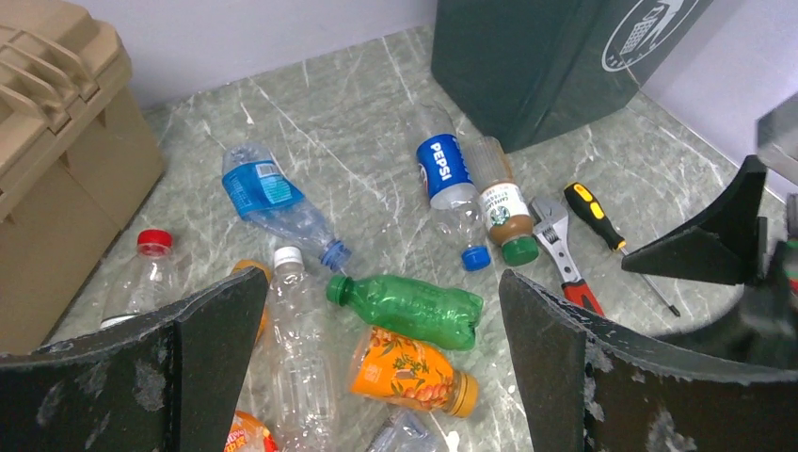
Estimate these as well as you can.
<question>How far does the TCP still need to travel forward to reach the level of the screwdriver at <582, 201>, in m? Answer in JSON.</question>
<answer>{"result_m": 0.275}</answer>
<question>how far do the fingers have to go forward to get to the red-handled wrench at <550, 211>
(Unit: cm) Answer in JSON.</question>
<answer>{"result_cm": 26.5}</answer>
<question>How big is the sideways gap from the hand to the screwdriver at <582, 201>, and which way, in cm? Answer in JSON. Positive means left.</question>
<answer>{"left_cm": -24.0}</answer>
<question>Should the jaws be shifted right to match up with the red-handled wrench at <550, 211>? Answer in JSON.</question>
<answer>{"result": true}</answer>
